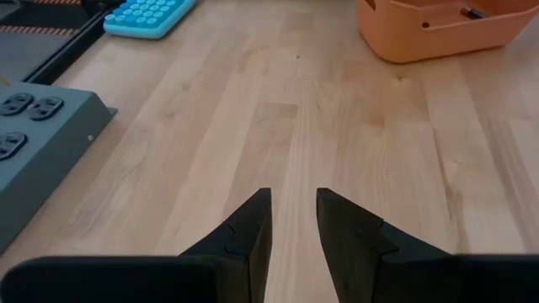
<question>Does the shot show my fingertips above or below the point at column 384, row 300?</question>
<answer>above</answer>
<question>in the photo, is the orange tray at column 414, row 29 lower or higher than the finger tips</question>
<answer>higher</answer>
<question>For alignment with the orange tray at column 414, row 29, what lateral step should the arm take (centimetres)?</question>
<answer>14.4 centimetres to the right</answer>
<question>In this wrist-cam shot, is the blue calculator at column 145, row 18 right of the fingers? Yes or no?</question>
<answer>no</answer>
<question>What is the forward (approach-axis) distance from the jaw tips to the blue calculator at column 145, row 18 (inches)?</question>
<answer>about 14.4 inches</answer>
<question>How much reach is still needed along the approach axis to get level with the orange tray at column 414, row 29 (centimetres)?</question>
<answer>about 22.5 centimetres</answer>
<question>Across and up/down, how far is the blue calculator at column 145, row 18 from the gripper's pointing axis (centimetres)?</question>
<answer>20.6 centimetres to the left / 11.0 centimetres up</answer>
